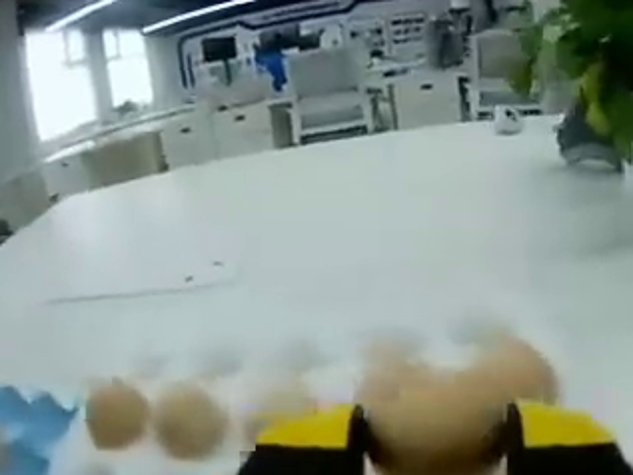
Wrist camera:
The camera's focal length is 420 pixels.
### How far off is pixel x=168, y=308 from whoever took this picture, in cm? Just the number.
38.7

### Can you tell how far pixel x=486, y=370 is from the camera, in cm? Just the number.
16.5

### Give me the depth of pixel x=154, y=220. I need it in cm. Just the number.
65.6

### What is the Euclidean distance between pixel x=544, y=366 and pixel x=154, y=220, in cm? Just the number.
62.4

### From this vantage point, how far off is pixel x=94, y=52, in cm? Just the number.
533.0

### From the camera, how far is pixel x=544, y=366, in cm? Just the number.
15.5

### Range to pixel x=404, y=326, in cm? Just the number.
28.7

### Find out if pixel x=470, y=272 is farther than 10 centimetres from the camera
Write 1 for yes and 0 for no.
1

